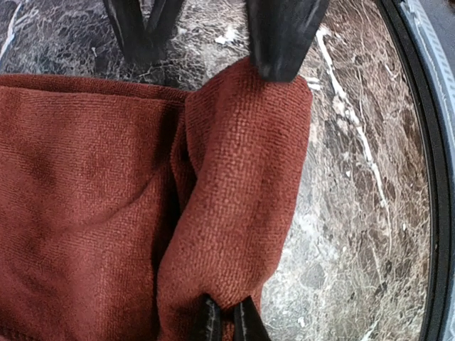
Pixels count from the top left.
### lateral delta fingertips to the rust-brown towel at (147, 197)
3.3 centimetres to the left.

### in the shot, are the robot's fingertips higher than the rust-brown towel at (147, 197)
No.

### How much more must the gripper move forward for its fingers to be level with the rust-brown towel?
2.1 centimetres.

